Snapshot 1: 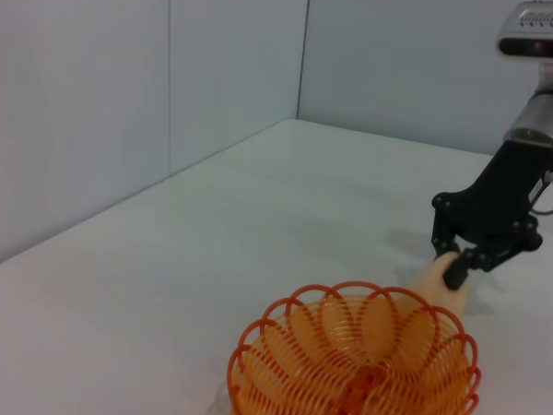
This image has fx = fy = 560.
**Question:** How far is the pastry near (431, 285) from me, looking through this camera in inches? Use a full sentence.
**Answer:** By my estimate, the pastry near (431, 285) is 17.3 inches from the camera.

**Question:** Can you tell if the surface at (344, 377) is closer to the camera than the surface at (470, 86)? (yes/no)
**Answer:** Yes.

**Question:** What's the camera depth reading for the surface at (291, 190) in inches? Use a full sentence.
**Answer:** The camera is separated from the surface at (291, 190) by 26.6 inches.

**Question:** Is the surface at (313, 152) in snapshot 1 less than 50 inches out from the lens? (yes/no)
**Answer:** Yes.

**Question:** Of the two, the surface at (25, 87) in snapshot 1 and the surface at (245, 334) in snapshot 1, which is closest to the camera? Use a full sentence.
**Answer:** Of the surface at (245, 334) in snapshot 1 and the surface at (25, 87) in snapshot 1, the one nearer the lens is the surface at (245, 334) in snapshot 1.

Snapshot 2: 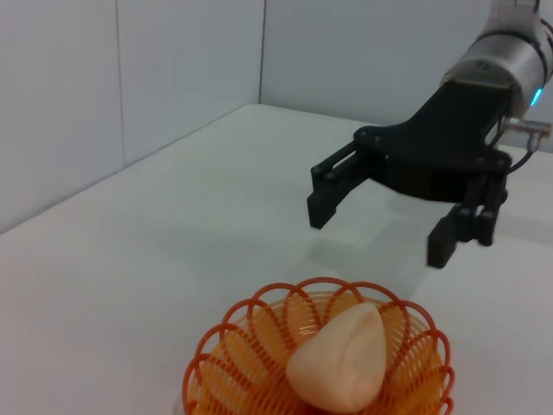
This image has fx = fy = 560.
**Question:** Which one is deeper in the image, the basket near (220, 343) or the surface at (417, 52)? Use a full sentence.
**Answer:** Between the surface at (417, 52) and the basket near (220, 343), the more distant from the lens is the surface at (417, 52).

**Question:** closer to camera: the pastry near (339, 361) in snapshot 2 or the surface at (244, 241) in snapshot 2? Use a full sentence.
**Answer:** Of the pastry near (339, 361) in snapshot 2 and the surface at (244, 241) in snapshot 2, the one in front from the camera's view is the pastry near (339, 361) in snapshot 2.

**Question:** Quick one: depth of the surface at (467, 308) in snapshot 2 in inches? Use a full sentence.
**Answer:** The surface at (467, 308) in snapshot 2 lies at roughly 17.7 inches from the camera.

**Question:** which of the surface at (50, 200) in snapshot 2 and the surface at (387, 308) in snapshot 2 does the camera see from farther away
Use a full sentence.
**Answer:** Between the surface at (50, 200) in snapshot 2 and the surface at (387, 308) in snapshot 2, the greater distance from the camera belongs to the surface at (50, 200) in snapshot 2.

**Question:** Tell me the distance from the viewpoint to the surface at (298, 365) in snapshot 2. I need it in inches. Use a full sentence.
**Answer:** The surface at (298, 365) in snapshot 2 is at a depth of 11.9 inches.

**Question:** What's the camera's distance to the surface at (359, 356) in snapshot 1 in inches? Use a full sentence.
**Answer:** From where the picture was taken, the surface at (359, 356) in snapshot 1 is about 14.3 inches away.

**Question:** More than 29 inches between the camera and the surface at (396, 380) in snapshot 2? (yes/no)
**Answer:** No.

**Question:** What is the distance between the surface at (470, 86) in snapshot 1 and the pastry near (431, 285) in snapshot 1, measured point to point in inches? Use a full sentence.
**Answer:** distance from the surface at (470, 86) in snapshot 1 to the pastry near (431, 285) in snapshot 1 is roughly 19.9 inches

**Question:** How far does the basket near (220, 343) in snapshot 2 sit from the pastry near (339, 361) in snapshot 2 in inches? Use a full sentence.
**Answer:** The distance of the pastry near (339, 361) in snapshot 2 from the basket near (220, 343) in snapshot 2 is about 2.6 inches.

